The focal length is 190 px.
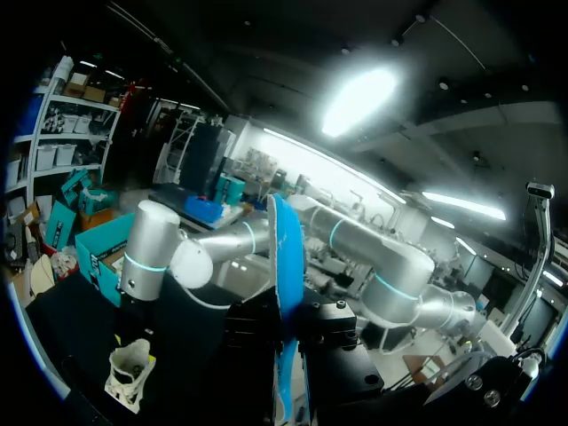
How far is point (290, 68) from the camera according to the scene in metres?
2.542

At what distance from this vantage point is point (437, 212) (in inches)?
182.01

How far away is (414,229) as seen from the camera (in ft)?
16.803

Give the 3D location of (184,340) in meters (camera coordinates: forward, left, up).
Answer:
(0.438, 0.338, -0.390)

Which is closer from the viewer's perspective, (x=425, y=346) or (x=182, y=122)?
(x=425, y=346)

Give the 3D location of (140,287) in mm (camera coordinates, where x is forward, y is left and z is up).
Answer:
(254, 282, -131)

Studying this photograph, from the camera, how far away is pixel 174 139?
11.722 ft

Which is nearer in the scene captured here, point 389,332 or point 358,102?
point 389,332

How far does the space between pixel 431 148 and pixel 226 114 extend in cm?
590.0

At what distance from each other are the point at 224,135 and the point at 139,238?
5.725ft

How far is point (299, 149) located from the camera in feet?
18.048

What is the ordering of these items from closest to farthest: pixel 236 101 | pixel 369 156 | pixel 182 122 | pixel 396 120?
pixel 396 120
pixel 182 122
pixel 236 101
pixel 369 156

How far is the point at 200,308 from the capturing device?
61.3 cm

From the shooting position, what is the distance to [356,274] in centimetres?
201.0

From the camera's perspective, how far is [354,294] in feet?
6.439

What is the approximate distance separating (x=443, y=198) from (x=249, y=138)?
5702 mm

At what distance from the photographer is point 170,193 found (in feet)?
5.106

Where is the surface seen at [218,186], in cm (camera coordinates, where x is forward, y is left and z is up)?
(196.4, 78.5, 35.7)

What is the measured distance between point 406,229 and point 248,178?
17.456 ft

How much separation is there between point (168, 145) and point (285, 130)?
11.321 ft

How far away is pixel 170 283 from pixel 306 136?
5577mm

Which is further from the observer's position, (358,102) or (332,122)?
(332,122)

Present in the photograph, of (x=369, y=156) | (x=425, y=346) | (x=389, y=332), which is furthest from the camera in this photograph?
(x=369, y=156)
